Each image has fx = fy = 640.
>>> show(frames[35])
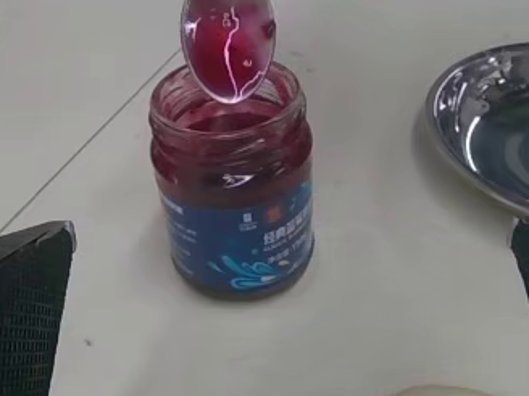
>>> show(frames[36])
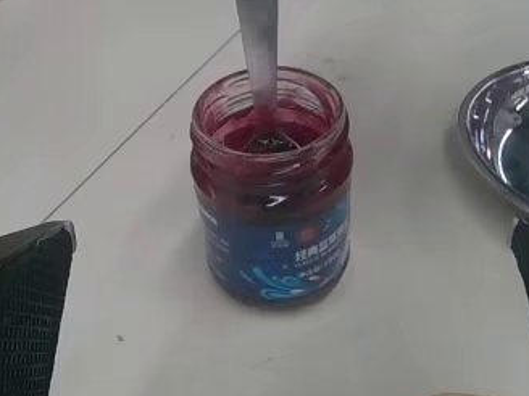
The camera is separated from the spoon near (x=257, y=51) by 20.8 cm.
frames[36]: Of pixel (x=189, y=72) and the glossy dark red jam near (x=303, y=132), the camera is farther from pixel (x=189, y=72).
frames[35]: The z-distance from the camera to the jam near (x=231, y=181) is 19.9 cm.
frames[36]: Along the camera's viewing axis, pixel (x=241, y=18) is 20.4 cm out.
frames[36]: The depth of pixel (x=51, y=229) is 9.3 cm.
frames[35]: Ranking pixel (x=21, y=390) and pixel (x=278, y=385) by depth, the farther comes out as pixel (x=278, y=385).
